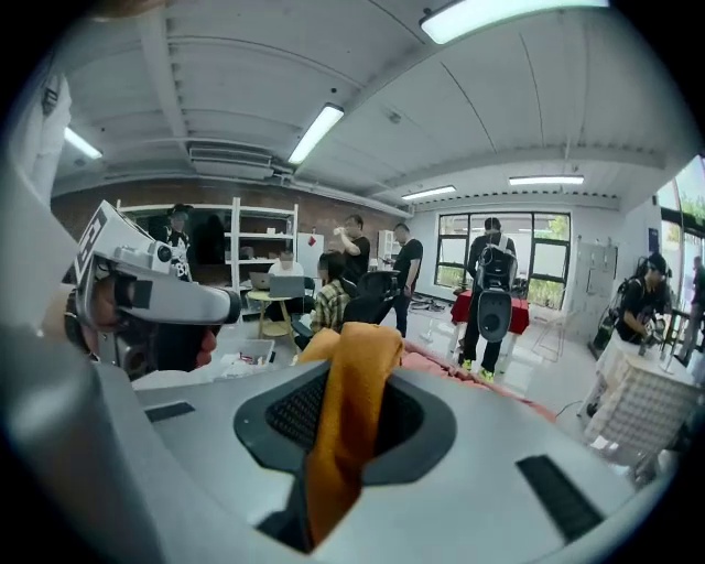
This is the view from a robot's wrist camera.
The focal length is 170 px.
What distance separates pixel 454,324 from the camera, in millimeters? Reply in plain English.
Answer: Seen from the camera, pixel 454,324 lies at a depth of 1887 mm.
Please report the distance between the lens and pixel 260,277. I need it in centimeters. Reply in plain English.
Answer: Measured from the camera, pixel 260,277 is 169.4 cm away.
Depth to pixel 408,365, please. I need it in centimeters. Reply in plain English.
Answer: Pixel 408,365 appears at a camera distance of 52.1 cm.
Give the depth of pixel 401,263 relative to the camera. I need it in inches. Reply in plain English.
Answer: The camera sees pixel 401,263 at a depth of 77.0 in.
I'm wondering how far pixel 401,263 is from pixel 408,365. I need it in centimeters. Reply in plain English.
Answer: The 3D distance between pixel 408,365 and pixel 401,263 comes to 156.4 cm.
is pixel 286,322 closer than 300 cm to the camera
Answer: yes
